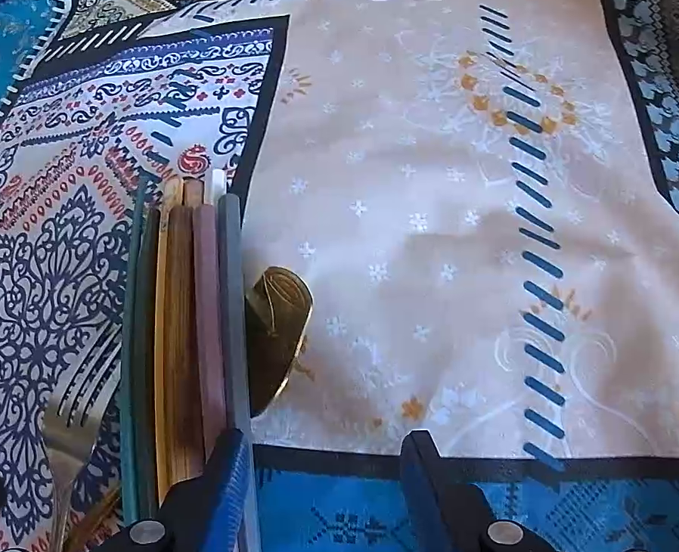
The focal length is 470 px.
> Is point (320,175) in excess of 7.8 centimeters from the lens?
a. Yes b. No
a. Yes
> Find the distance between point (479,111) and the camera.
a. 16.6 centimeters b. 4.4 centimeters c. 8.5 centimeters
a. 16.6 centimeters
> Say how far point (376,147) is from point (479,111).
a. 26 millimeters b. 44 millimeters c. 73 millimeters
b. 44 millimeters
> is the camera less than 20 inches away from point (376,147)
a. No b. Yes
b. Yes
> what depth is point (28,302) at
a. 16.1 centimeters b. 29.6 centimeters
a. 16.1 centimeters
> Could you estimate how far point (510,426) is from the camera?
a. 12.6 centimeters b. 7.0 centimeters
a. 12.6 centimeters
